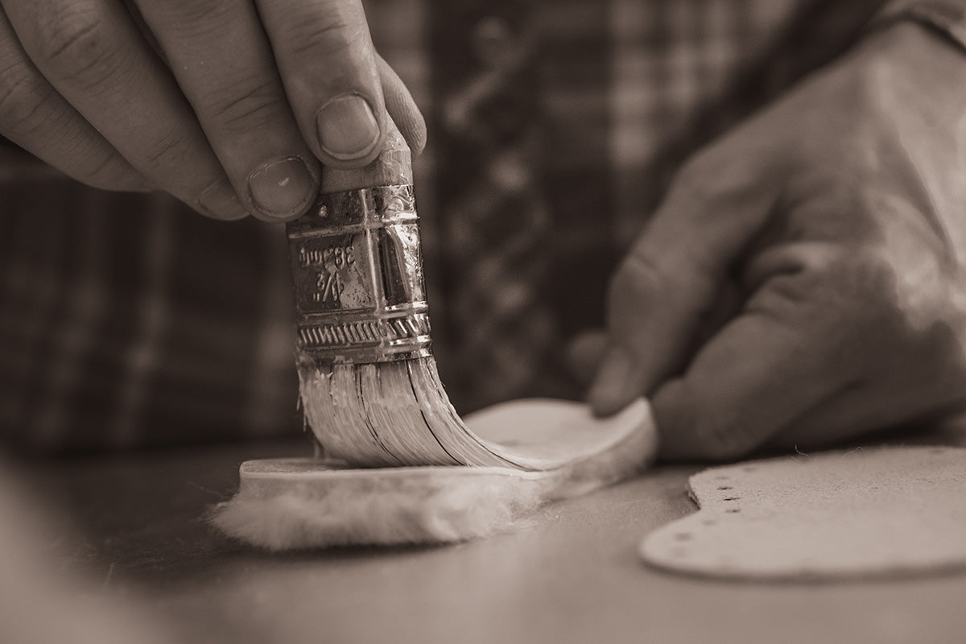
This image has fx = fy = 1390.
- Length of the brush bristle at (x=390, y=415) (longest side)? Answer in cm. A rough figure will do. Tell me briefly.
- Lengthwise, the brush bristle at (x=390, y=415) comes in at around 5 cm.
